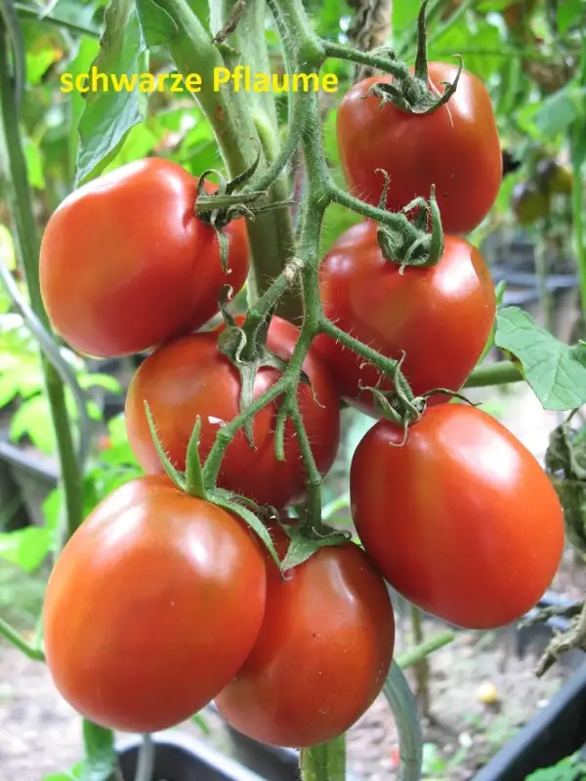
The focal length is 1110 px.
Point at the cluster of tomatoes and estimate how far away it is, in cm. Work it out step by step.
Position in the image: (411, 499)
Edges: (221, 709), (377, 99)
Apparent size = √((377 − 221)² + (709 − 99)²) = 630 px
True size ≈ 16.3 cm
Depth = focal length × true size ÷ apparent size = 1110 × 16.3 ÷ 630 = 28.7 cm
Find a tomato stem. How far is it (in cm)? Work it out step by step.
Position in the image: (367, 59)
Edges: (323, 46), (408, 71)
Apparent size = √((408 − 323)² + (71 − 46)²) = 89 px
True size ≈ 2.2 cm
Depth = focal length × true size ÷ apparent size = 1110 × 2.2 ÷ 89 = 27.4 cm
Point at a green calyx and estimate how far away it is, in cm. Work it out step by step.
Position in the image: (412, 233)
Edges: (385, 171), (415, 267)
Apparent size = √((415 − 385)² + (267 − 171)²) = 101 px
True size ≈ 2.6 cm
Depth = focal length × true size ÷ apparent size = 1110 × 2.6 ÷ 101 = 28.6 cm
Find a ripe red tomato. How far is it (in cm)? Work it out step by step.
Position in the image: (151, 607)
Edges: (103, 724), (198, 500)
Apparent size = √((198 − 103)² + (724 − 500)²) = 243 px
True size ≈ 5.7 cm
Depth = focal length × true size ÷ apparent size = 1110 × 5.7 ÷ 243 = 26.0 cm
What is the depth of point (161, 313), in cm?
29.2
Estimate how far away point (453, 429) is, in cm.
28.8
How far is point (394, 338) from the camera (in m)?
0.292
